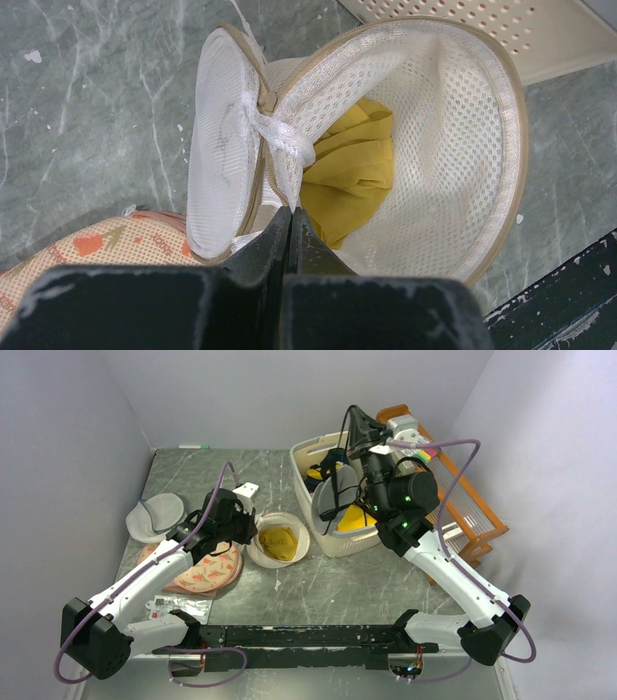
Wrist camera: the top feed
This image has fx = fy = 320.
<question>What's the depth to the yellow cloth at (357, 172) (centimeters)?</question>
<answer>About 22.8 cm.</answer>
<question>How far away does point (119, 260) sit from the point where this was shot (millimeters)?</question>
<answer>It's about 252 mm away.</answer>
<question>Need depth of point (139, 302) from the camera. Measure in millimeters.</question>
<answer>The depth is 32 mm.</answer>
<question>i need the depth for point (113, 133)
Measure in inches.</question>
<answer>Point (113, 133) sits about 11.1 in away.</answer>
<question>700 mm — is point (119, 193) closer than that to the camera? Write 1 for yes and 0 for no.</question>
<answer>1</answer>
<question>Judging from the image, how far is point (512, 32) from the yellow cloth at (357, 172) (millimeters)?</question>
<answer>approx 137 mm</answer>
